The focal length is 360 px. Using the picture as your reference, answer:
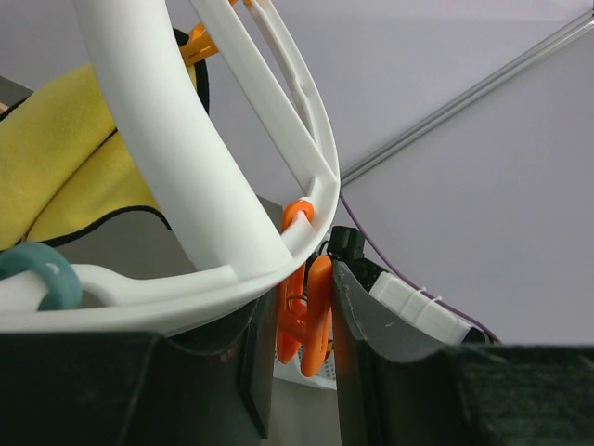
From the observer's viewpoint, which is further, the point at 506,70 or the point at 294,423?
the point at 506,70

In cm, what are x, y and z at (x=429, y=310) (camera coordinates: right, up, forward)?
(20.6, -14.1, 58.5)

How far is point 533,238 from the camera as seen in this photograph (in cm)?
80.7

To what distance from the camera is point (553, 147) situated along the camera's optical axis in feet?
2.746

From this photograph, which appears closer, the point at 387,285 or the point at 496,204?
the point at 387,285

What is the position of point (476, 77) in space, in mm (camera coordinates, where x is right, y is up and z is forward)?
(452, 377, 930)

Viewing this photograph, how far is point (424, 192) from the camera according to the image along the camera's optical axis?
3.189 feet

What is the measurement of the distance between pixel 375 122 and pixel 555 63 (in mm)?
456

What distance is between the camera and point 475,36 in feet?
2.709

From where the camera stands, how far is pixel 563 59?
2.878 feet

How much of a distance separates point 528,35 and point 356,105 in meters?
0.443

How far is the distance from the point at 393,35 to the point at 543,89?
1.384 ft

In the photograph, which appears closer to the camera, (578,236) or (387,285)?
(387,285)

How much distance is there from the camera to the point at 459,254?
880 mm

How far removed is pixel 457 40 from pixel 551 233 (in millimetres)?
483

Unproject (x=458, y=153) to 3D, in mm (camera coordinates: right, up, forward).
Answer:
(414, 183, 950)

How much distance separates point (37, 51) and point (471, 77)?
3.125 feet

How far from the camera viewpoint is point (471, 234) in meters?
0.879

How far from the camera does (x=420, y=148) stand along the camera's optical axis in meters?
1.011

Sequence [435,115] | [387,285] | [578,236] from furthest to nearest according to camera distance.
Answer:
[435,115] > [578,236] > [387,285]

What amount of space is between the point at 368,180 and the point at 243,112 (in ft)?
1.418

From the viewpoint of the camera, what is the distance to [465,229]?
2.920ft

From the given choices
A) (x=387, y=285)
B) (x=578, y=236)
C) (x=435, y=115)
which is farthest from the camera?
(x=435, y=115)
